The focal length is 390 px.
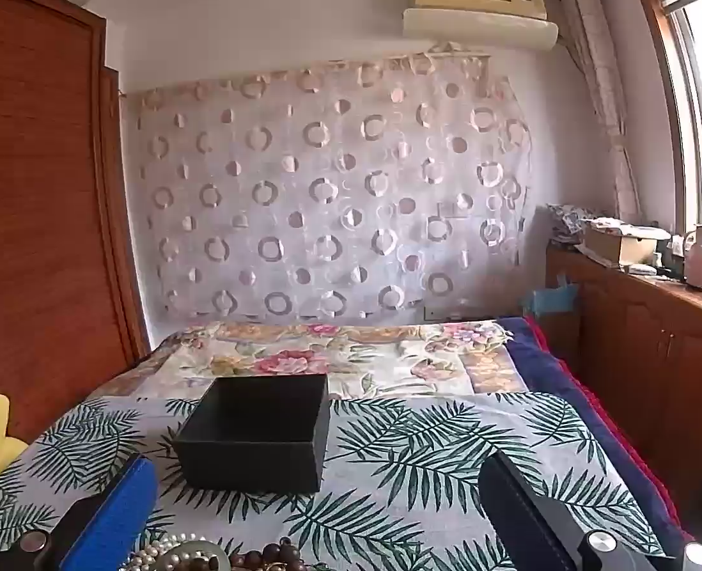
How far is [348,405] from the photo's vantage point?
1.504ft

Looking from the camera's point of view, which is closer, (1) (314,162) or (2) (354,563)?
(2) (354,563)

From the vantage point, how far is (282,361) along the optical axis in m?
1.313

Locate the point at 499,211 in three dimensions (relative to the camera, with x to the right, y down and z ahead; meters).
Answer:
(0.836, -0.438, 2.098)

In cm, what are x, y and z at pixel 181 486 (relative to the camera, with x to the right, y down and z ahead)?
(-16.2, 18.8, 31.5)

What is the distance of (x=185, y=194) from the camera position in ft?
7.069

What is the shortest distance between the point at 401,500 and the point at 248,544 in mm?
133

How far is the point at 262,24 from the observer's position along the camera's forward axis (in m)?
1.945

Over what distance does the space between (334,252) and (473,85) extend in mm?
1278

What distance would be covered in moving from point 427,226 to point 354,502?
1979 mm

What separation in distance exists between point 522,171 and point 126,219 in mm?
2353

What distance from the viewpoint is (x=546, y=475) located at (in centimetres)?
30.2

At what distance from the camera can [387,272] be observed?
222.4 centimetres

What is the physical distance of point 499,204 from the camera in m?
2.090

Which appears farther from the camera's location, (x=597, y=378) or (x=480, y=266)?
(x=480, y=266)

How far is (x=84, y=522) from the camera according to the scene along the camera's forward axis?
0.203 feet

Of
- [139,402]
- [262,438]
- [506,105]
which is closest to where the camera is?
[262,438]

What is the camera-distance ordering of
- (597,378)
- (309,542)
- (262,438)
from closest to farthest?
(309,542)
(262,438)
(597,378)

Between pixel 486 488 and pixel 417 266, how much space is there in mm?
2145

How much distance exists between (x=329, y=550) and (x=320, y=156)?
2.071m

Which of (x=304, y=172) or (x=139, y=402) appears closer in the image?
(x=139, y=402)

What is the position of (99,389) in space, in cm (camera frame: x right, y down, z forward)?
(-77.3, 29.5, 100.3)

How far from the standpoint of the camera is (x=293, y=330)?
1570 mm
